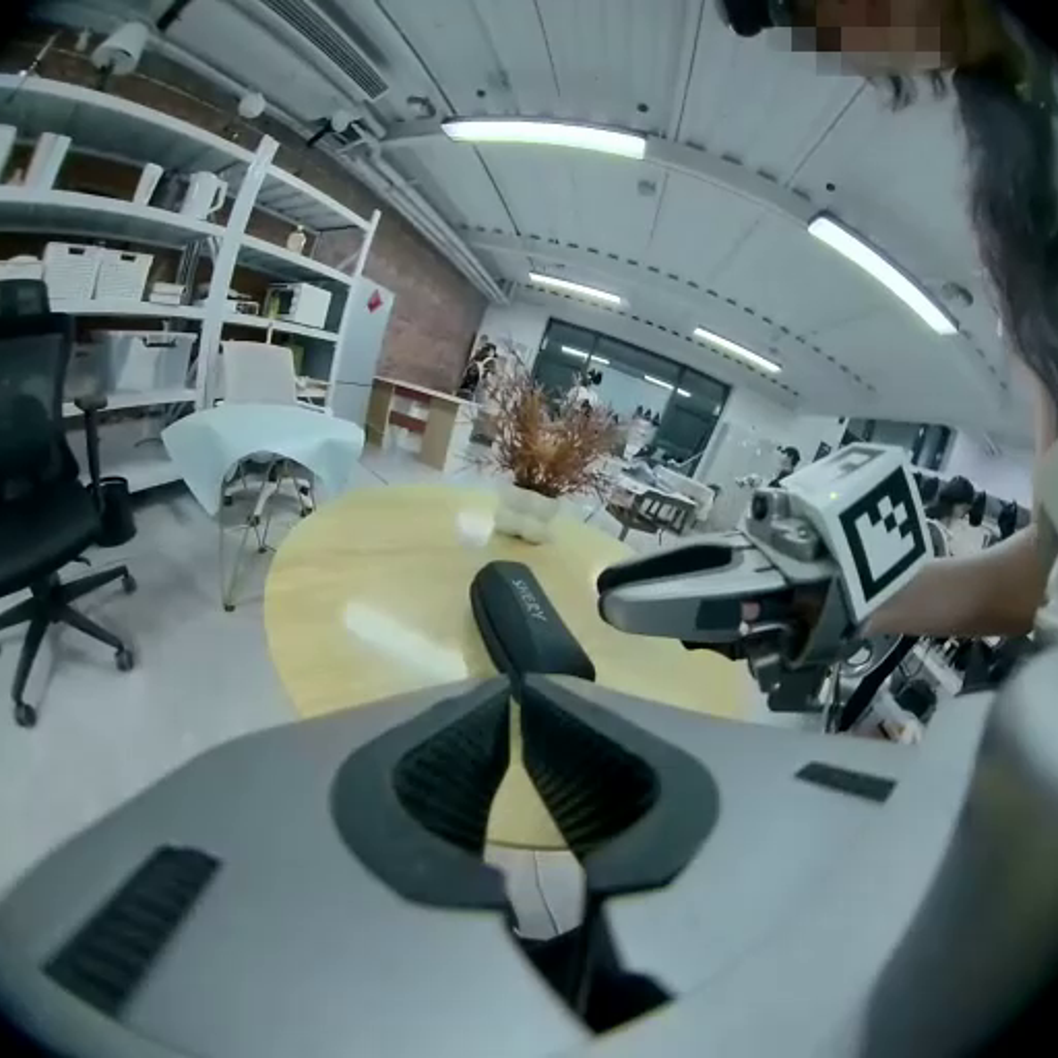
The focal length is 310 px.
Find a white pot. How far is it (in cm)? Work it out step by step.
Position in the image: (523, 513)
Edges: (498, 506), (551, 522)
Size in the image = √((551 - 498)² + (522 - 506)²) = 55 px
Physical size ≈ 8.4 cm
Distance from the camera = focal length × physical size / size in the image = 310 × 8.4 / 55 = 47.3 cm
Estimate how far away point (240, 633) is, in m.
0.866
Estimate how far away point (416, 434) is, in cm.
343.1
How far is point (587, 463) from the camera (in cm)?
43.2
